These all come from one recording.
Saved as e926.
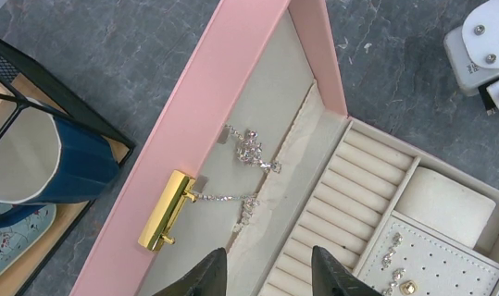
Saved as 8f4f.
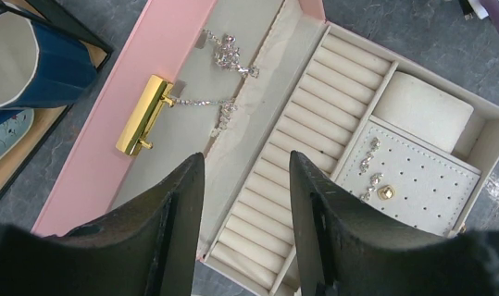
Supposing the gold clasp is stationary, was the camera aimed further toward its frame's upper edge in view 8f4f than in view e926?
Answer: no
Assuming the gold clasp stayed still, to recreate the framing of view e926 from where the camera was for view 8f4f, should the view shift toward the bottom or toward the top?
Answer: toward the top
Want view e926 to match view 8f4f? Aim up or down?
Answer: down
